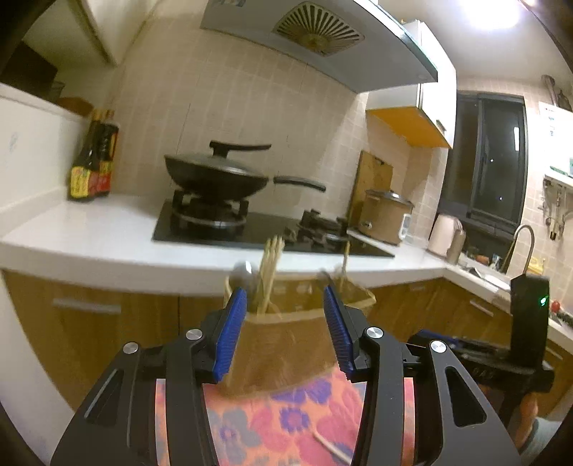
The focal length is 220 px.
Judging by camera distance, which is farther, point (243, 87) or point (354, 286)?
point (243, 87)

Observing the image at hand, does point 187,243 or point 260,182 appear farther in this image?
point 260,182

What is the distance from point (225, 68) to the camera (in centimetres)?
68.2

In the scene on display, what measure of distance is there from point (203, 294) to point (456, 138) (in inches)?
82.00

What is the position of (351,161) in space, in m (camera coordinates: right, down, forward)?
(0.362, -0.419, 1.126)

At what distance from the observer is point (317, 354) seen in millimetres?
245

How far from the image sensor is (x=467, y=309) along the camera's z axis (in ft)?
2.319

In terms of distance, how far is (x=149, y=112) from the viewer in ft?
2.023

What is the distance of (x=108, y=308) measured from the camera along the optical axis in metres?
0.258

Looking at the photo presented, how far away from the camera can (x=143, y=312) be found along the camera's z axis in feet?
0.975

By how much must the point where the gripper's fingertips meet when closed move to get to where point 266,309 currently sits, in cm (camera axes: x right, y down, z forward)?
(-2.2, 4.6, 10.9)

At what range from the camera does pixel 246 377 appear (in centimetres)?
20.7

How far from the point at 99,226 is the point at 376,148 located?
53.56 inches

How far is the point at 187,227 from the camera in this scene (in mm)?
464

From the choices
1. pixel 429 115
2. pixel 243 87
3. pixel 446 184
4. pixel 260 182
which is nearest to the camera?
pixel 260 182

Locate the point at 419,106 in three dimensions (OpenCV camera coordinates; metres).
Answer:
(0.641, -0.633, 0.774)

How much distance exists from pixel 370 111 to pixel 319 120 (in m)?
0.371

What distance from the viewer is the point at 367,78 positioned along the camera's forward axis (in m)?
0.805

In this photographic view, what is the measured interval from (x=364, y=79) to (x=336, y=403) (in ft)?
3.987

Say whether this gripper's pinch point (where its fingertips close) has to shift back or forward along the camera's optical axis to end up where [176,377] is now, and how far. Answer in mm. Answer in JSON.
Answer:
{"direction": "back", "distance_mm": 76}

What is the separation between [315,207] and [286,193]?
0.604 feet

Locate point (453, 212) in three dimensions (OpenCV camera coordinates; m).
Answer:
(1.277, -0.192, 1.313)

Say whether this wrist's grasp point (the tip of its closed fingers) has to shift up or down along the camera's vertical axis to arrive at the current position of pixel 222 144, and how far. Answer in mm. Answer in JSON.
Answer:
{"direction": "up", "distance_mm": 299}

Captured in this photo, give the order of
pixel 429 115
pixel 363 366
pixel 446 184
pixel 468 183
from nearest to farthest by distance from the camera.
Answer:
pixel 363 366
pixel 429 115
pixel 468 183
pixel 446 184

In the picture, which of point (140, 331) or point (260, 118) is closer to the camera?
point (140, 331)

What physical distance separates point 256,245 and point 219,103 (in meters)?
0.647

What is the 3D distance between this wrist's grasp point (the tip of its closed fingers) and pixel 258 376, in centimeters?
15.2
